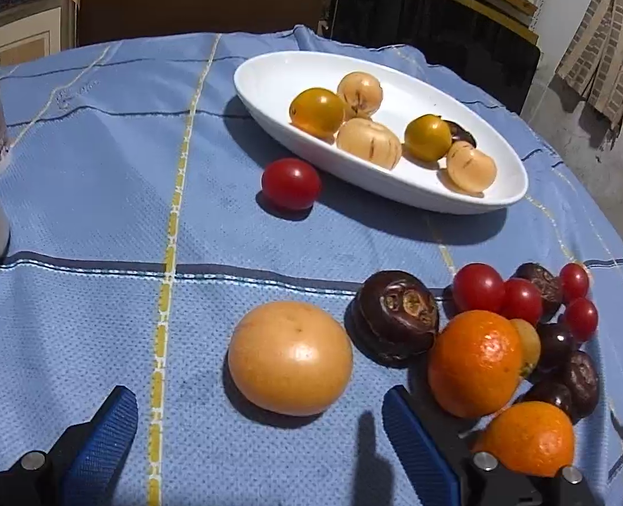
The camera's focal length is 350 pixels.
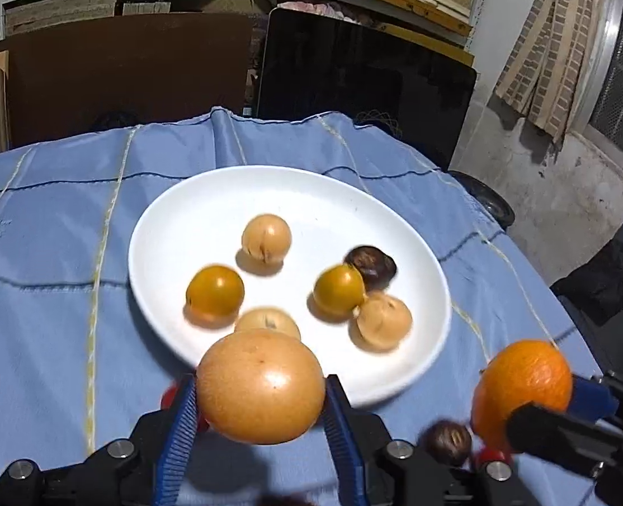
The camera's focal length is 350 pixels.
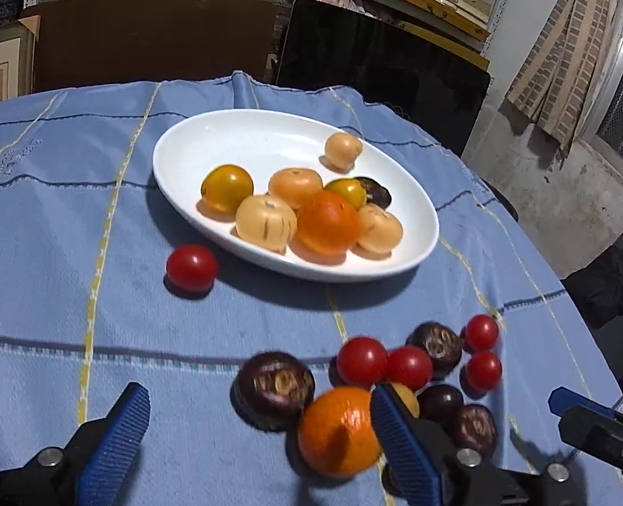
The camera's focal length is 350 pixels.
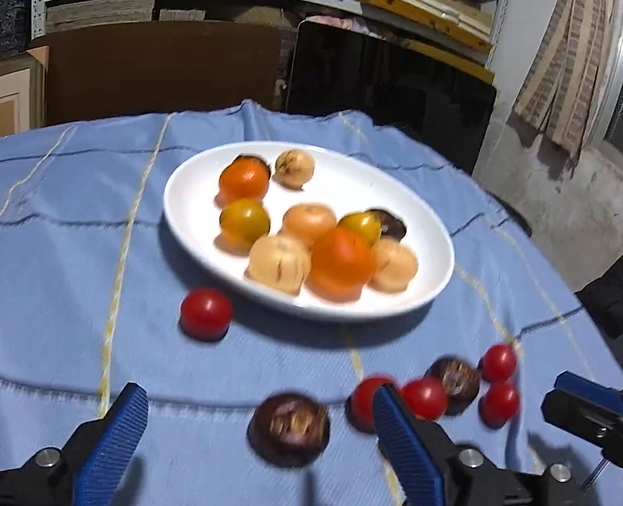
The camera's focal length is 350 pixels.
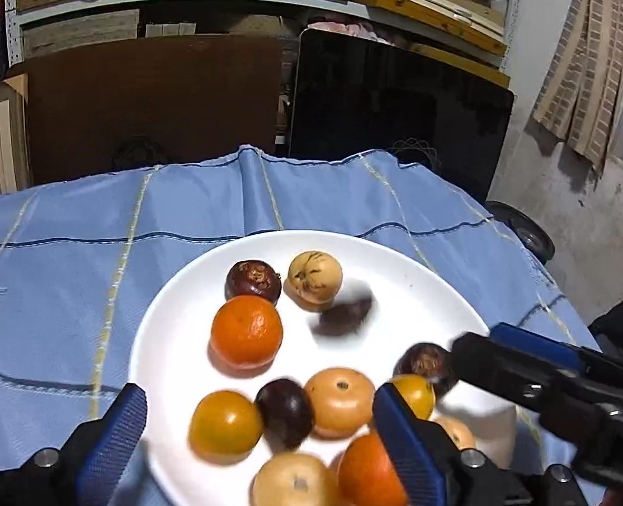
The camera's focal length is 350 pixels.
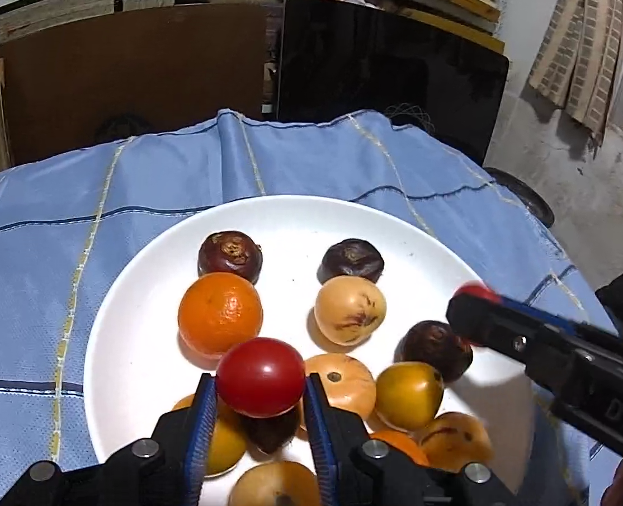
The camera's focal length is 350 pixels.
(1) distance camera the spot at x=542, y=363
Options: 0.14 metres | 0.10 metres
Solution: 0.10 metres
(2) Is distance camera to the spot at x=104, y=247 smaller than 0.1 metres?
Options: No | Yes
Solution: No
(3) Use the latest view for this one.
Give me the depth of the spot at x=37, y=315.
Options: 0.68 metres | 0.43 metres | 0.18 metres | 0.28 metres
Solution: 0.18 metres
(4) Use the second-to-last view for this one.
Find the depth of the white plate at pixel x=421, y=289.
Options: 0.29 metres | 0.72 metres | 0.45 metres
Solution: 0.29 metres
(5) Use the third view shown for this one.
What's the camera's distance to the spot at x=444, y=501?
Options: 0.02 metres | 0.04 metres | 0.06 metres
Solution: 0.06 metres
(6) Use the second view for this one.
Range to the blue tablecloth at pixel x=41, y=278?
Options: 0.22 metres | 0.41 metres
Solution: 0.22 metres
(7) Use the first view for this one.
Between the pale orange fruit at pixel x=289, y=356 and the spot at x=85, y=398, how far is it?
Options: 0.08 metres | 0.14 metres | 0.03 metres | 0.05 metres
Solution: 0.08 metres
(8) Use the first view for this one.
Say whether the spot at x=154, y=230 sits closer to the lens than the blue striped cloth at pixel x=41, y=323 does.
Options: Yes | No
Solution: No
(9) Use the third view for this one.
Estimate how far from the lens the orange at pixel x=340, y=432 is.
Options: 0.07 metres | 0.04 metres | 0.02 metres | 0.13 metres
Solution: 0.13 metres
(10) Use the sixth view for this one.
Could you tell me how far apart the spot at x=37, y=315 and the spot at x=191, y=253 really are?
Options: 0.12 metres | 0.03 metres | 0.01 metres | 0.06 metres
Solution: 0.12 metres
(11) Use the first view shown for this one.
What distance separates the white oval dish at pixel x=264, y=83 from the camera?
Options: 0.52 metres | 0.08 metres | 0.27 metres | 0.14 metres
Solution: 0.27 metres
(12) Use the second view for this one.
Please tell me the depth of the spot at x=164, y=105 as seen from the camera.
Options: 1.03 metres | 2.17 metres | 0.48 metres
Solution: 1.03 metres
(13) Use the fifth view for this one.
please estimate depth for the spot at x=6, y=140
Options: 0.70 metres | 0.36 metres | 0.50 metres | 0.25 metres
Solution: 0.70 metres
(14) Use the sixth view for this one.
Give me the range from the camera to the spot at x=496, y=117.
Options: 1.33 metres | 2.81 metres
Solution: 1.33 metres
